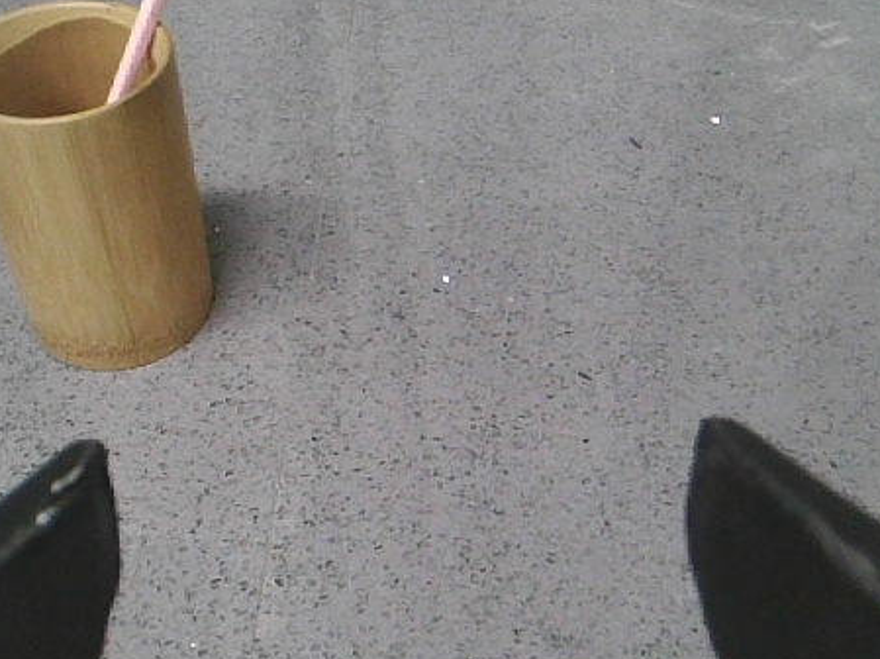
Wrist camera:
Horizontally, the tan bamboo cup is offset from the gripper to the left.
The forward distance from the fingertips along the tool axis to the tan bamboo cup is 22.2 centimeters.
